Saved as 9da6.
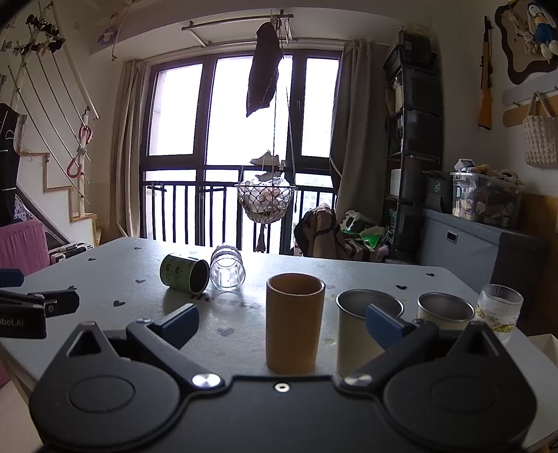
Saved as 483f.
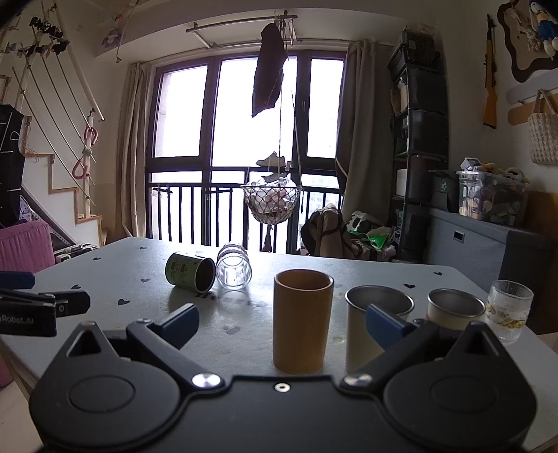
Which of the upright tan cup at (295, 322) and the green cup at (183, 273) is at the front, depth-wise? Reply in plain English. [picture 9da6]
The upright tan cup is nearer the lens.
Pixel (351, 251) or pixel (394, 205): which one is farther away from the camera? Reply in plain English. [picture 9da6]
Probably pixel (394, 205).
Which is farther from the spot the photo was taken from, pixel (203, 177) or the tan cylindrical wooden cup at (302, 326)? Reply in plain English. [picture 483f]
It's pixel (203, 177).
